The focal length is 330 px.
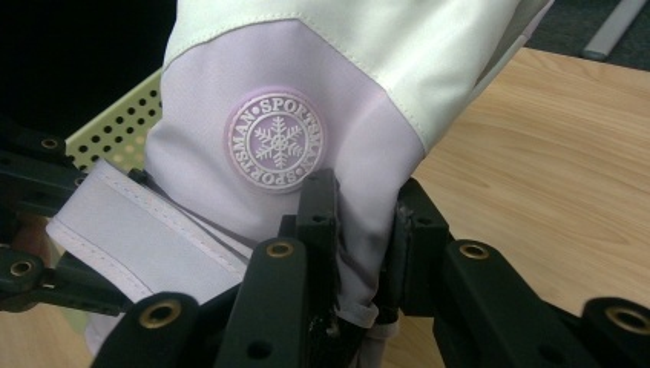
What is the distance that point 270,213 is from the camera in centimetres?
9.6

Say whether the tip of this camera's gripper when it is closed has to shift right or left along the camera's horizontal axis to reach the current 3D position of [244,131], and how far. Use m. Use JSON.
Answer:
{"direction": "left", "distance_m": 0.030}

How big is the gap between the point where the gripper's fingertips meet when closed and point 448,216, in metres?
0.193

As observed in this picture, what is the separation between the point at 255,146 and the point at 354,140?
27 mm

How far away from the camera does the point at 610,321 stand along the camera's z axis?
0.053 m

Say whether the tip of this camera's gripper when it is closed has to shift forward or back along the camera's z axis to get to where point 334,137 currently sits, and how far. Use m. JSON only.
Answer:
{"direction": "back", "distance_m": 0.018}

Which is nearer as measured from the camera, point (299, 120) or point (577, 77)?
point (299, 120)

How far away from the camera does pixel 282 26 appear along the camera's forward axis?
85 millimetres

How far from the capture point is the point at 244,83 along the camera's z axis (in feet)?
0.287

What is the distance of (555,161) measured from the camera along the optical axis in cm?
28.5

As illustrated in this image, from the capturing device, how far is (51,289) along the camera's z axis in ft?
0.339

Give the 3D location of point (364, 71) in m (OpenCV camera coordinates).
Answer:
(0.011, -0.030, 0.090)

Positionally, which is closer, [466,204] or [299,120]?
[299,120]

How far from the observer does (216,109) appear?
89 millimetres

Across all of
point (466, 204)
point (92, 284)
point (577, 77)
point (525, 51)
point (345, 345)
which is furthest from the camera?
point (525, 51)

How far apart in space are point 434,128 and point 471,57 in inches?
0.82

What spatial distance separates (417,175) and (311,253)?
0.250 m

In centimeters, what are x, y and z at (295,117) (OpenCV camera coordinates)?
(-0.8, -1.8, 9.0)

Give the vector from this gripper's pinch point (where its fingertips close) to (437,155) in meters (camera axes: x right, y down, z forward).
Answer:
(0.098, -0.033, 0.203)

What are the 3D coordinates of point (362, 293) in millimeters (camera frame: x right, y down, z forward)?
(10, 29, 88)

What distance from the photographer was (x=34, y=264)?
0.339ft

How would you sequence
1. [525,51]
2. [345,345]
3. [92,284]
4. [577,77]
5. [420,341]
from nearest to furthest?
[345,345] → [92,284] → [420,341] → [577,77] → [525,51]

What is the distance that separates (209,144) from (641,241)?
300 millimetres

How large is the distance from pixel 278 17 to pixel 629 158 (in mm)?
324

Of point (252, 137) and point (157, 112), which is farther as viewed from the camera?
point (157, 112)

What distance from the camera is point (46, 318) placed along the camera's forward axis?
0.301 metres
